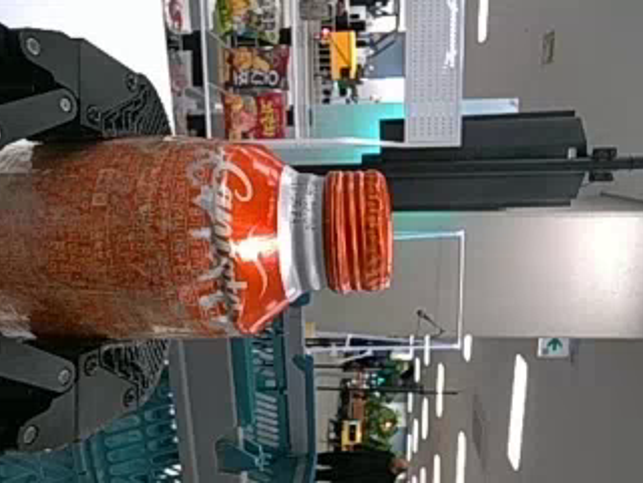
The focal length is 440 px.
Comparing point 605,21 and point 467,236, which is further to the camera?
point 605,21

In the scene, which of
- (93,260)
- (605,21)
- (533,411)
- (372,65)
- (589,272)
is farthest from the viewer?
(372,65)

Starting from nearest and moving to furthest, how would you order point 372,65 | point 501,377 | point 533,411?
point 533,411, point 501,377, point 372,65

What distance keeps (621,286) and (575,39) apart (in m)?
2.171

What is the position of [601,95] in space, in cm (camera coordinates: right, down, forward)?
(195.3, -101.6, 296.2)

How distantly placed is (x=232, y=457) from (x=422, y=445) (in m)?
8.137

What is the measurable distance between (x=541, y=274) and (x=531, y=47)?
118.17 inches

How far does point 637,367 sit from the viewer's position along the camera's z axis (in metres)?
2.516

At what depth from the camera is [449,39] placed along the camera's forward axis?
4.708ft

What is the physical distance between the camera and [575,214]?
7.209ft

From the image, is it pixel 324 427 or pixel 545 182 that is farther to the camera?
pixel 324 427

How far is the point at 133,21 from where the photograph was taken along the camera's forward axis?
0.623 metres

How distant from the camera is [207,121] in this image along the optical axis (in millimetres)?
1380

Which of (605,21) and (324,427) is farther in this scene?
(324,427)

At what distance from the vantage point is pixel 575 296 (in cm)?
227.3

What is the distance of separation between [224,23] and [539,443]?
424.5 cm

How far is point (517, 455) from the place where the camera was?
437.3 cm

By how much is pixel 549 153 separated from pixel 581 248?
1.006 metres

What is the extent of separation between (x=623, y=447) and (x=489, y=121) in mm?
2395

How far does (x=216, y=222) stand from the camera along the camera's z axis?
0.127 metres

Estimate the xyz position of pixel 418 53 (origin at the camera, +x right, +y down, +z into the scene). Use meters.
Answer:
(0.329, -0.634, 1.454)

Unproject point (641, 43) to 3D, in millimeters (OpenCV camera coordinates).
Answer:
(1927, -1191, 2547)

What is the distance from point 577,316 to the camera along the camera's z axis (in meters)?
2.295
